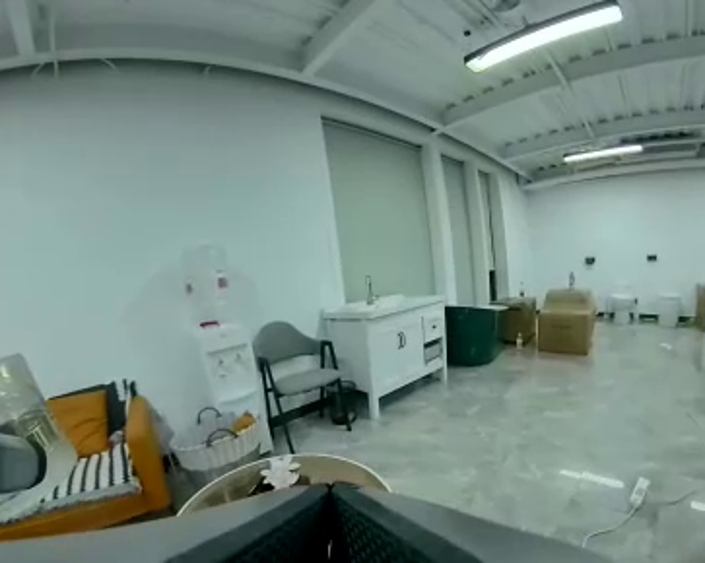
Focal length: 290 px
Less than 4 metres between the lens and the spot at pixel column 276, row 325? Answer yes or no.
Answer:
Yes.
Less than 4 metres between the lens and the spot at pixel column 352, row 352? Answer yes or no.
Answer:
Yes.
Less than 4.7 metres between the lens and the spot at pixel column 387, row 68? Answer yes or no.
Answer:
Yes.
Less than 3 metres between the lens and the spot at pixel column 270, row 387? Answer yes or no.
Answer:
Yes.
Less than 3 metres between the lens and the spot at pixel column 152, row 321? Answer yes or no.
Answer:
Yes.
